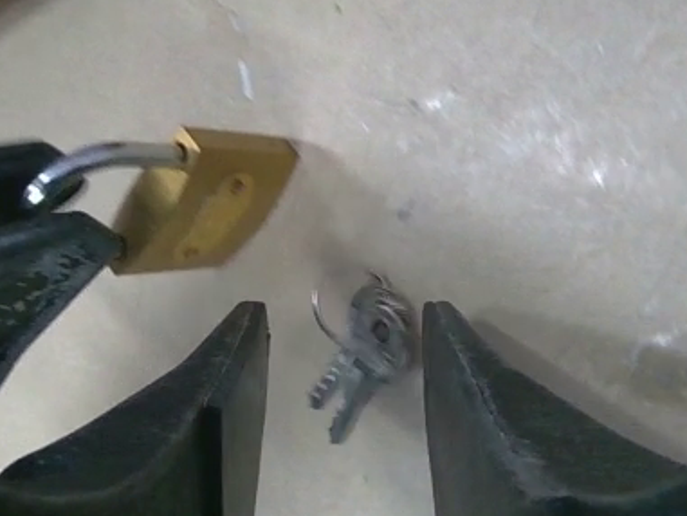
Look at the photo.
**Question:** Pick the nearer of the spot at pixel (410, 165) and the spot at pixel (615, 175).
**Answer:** The spot at pixel (615, 175).

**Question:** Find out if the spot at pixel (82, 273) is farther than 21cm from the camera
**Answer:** No.

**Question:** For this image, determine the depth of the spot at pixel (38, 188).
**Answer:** About 14.4cm.

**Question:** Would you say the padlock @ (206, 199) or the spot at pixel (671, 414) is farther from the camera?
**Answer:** The padlock @ (206, 199).

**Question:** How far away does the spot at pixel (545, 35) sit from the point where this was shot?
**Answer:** About 14.0cm.

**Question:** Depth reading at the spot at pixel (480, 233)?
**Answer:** About 15.0cm.

